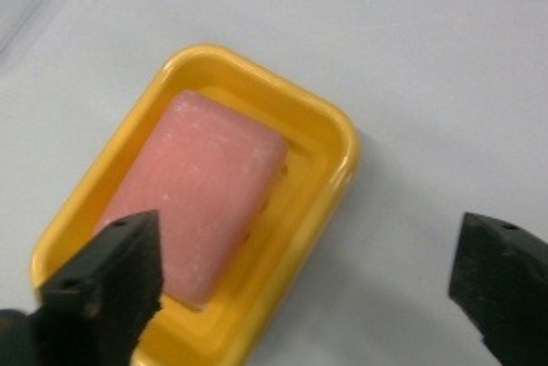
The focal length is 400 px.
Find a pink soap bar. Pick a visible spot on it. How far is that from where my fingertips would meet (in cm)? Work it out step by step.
Where the fingertips would meet: at (298, 241), depth ≈ 11.2 cm
Pink soap bar: at (206, 164), depth ≈ 15.4 cm
Ahead = object depth - fingertip depth = 15.4 - 11.2 = 4.2 cm
Right of the fingertips ≈ -3.2 cm
Down from the fingertips ≈ -2.7 cm
Total distance = √(ahead² + right² + down²) = √(4.2² + (-3.2)² + (-2.7)²) = 5.9 cm
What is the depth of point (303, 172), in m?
0.18
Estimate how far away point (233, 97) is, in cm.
18.5
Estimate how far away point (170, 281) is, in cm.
14.6
